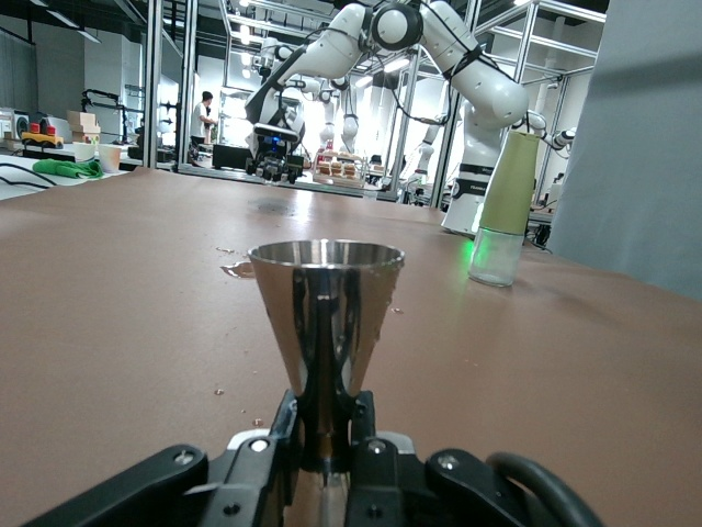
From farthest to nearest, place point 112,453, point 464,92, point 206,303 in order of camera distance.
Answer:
point 464,92
point 206,303
point 112,453

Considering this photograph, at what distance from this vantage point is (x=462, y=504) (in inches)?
3.89

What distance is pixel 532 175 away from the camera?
24.70 inches

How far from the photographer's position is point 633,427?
30.6cm

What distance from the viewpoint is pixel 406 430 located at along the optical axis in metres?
0.26

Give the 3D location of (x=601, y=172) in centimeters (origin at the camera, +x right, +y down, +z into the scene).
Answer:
(103.0, -39.6, 175.7)

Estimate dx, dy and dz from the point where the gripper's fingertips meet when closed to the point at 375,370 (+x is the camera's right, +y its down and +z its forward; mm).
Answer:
(27, 18, 169)

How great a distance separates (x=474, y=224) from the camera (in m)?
1.13

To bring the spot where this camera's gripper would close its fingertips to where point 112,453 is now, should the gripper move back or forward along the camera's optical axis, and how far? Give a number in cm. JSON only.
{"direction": "forward", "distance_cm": 4.2}

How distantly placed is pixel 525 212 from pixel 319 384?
59.8 centimetres

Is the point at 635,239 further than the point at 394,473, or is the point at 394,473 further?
the point at 635,239

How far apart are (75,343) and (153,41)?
1524 mm

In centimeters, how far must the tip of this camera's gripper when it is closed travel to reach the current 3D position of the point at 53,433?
15.3

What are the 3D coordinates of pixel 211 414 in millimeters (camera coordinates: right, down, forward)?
(-84, 86, 249)

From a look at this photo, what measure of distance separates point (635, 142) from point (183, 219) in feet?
5.41

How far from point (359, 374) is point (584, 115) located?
214.6 centimetres

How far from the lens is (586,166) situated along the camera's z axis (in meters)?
1.84

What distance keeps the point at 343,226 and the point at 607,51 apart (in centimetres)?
155.4

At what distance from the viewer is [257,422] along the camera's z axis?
0.815ft

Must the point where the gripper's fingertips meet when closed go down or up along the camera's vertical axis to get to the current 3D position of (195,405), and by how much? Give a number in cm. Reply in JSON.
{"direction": "down", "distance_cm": 2.0}

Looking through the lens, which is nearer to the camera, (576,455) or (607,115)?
(576,455)

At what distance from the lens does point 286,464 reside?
0.13 meters

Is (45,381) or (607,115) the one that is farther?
(607,115)

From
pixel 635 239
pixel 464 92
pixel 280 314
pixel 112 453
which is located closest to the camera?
pixel 280 314

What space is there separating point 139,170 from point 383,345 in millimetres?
1426

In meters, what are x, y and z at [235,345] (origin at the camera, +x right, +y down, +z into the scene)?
(-0.095, 0.062, 0.339)

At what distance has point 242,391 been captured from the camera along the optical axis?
0.28m
